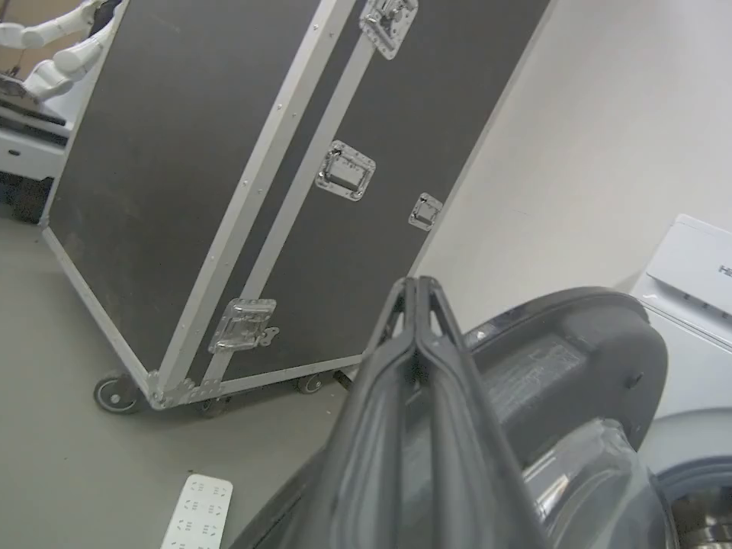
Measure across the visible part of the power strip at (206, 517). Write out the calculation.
Actual size ≈ 9.9 cm
Endpoints: (175, 510), (225, 522)
Apparent size = √((225 − 175)² + (522 − 510)²) = 51 px
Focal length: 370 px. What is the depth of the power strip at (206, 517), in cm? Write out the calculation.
Distance = focal length × actual size / apparent size = 370 × 9.9 / 51 = 71.8 cm
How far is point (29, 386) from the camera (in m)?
0.806
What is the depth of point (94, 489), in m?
0.675
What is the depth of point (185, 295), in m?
0.742
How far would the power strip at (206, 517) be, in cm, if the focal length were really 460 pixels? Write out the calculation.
Distance = focal length × actual size / apparent size = 460 × 9.9 / 51 = 89.3 cm
